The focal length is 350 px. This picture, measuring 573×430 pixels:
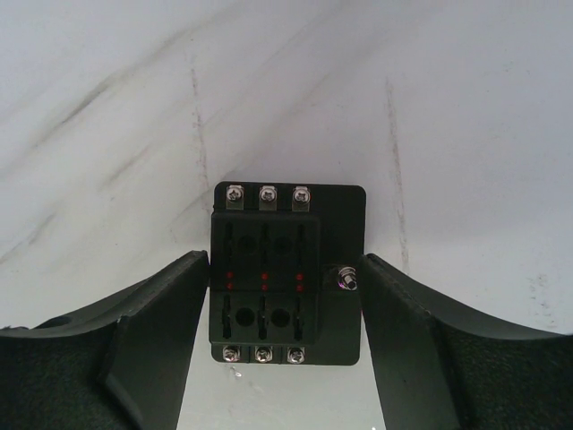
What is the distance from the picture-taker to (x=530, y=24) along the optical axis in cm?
16.5

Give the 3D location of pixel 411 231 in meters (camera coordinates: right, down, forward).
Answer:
(0.059, 0.007, 0.170)

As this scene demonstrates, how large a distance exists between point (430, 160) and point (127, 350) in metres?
0.149

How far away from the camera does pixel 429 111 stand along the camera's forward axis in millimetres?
167

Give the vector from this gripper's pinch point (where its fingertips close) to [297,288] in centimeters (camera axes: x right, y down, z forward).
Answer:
(0.9, 1.2, 0.0)

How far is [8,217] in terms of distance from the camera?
0.168 metres

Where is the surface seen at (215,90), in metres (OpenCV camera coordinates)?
(-0.035, -0.060, 0.166)

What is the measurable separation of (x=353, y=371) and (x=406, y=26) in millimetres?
168

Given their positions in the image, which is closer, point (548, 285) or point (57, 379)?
point (57, 379)

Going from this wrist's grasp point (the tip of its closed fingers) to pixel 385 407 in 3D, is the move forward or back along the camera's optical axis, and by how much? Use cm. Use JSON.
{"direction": "back", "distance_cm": 3.8}

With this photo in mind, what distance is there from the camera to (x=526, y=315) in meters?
0.172

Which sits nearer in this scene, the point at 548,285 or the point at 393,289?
the point at 393,289

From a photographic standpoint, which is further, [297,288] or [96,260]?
[96,260]

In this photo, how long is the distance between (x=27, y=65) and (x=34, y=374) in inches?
6.74

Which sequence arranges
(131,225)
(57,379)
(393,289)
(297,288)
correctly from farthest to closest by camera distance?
1. (131,225)
2. (297,288)
3. (393,289)
4. (57,379)

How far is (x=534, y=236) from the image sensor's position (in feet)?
0.557

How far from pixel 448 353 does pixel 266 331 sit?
0.092 metres

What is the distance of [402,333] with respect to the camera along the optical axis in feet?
0.313

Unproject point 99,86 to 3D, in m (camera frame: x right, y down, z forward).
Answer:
(-0.090, -0.062, 0.165)

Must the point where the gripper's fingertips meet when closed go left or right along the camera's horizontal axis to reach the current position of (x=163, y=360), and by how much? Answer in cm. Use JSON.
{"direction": "left", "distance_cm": 2.9}

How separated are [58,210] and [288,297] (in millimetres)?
119

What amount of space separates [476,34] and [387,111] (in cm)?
5.6

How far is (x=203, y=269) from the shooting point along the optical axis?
5.64 inches

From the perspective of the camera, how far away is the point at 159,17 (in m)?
0.164

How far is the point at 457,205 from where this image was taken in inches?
6.66

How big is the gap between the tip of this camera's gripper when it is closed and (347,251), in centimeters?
3.5

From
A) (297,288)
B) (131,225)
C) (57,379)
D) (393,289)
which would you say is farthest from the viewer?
(131,225)
